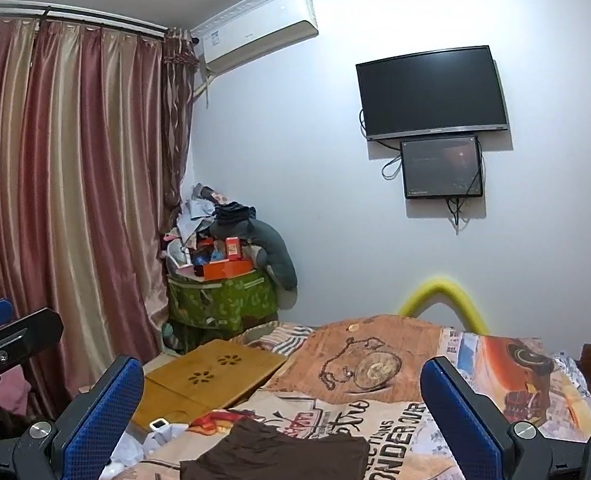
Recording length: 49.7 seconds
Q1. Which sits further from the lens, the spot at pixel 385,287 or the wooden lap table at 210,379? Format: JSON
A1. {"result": "spot at pixel 385,287"}

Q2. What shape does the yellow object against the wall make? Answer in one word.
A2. Arch

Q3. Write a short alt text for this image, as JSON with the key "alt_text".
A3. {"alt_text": "Cluttered bedroom seen from between the fingers of a gripper"}

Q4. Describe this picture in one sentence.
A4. A gripper reaches over a bed with printed bedding in a room with tall curtains, a heap of belongings in the corner, and screens and an air conditioner mounted on the wall.

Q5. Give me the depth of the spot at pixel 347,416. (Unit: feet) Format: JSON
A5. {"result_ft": 2.0}

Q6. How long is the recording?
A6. The recording is 49.7 seconds long.

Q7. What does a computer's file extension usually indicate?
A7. The file's type or format

